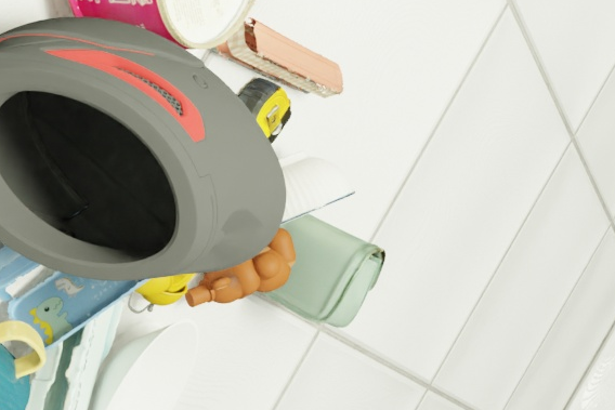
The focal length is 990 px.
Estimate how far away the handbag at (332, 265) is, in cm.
110.7
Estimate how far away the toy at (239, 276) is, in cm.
105.3
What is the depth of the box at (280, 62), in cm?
96.3
